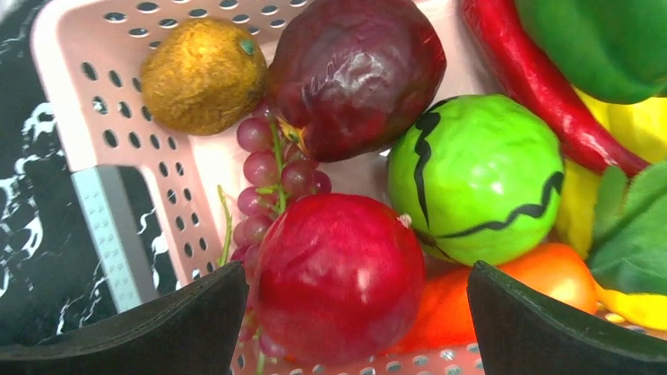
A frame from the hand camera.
Input: How broad is the grapes in cm?
Output: 1.7 centimetres
Input: For the pink basket and the red apple, which is farther from the camera?
Output: the pink basket
Input: Depth to the grapes, please. I need it in cm.
Output: 20.6 centimetres
